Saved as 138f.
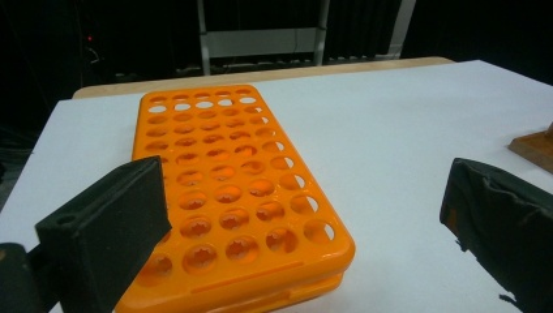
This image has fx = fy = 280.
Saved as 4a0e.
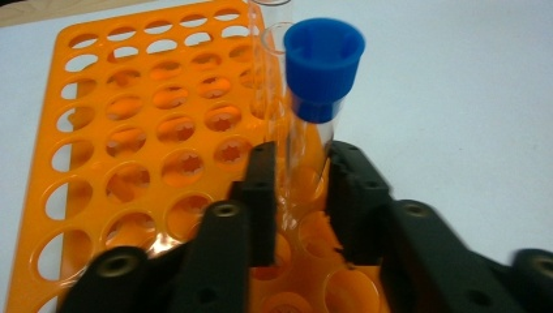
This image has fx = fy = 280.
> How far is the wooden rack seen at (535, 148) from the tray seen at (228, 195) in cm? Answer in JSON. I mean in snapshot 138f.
{"answer_cm": 34.7}
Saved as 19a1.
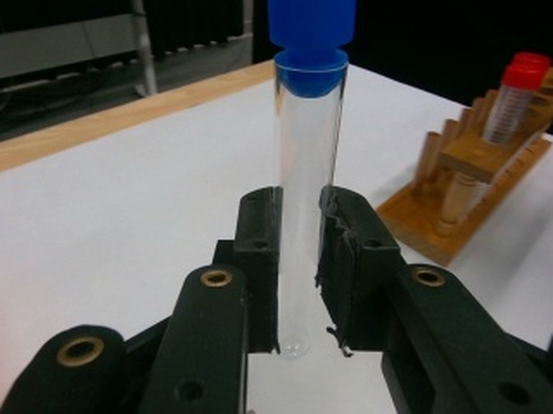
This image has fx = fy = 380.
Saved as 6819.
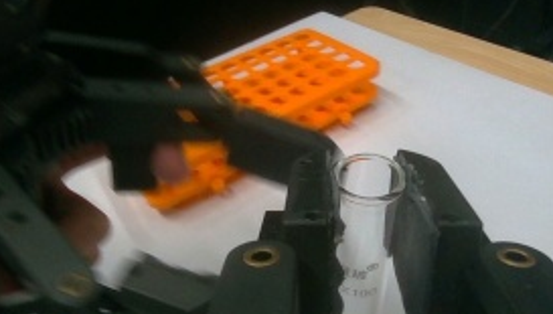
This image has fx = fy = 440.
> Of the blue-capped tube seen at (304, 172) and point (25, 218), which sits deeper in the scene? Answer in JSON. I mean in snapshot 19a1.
{"answer": "point (25, 218)"}
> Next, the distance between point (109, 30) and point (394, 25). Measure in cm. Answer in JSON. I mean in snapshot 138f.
{"answer_cm": 220.4}
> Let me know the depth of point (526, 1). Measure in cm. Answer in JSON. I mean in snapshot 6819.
{"answer_cm": 138.4}
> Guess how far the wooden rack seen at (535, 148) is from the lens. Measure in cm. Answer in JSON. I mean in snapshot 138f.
{"answer_cm": 31.4}
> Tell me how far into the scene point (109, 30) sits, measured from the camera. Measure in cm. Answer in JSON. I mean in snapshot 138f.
{"answer_cm": 171.4}
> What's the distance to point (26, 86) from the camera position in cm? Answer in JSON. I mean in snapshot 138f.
{"answer_cm": 112.5}
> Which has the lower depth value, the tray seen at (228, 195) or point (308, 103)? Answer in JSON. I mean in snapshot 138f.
{"answer": "tray seen at (228, 195)"}
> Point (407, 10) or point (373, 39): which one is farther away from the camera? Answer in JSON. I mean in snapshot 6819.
{"answer": "point (407, 10)"}
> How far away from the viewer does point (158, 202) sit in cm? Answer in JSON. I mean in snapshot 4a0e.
{"answer_cm": 11.1}
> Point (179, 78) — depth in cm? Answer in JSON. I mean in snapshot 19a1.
{"answer_cm": 202.8}
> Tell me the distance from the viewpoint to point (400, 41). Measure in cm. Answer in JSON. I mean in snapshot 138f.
{"answer_cm": 255.1}
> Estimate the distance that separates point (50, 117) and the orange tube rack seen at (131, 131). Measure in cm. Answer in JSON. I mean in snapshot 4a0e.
{"answer_cm": 4.2}
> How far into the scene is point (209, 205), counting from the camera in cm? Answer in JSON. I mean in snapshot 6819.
{"answer_cm": 36.2}
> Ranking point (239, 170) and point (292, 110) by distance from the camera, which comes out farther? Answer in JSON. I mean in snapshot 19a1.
{"answer": "point (239, 170)"}
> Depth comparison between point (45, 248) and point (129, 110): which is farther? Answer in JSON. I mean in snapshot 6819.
{"answer": "point (129, 110)"}
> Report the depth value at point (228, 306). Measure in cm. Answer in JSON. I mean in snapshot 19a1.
{"answer_cm": 6.4}
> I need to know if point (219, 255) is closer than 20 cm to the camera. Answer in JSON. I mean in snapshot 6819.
{"answer": false}
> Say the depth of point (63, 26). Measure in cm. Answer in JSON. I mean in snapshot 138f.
{"answer_cm": 110.8}
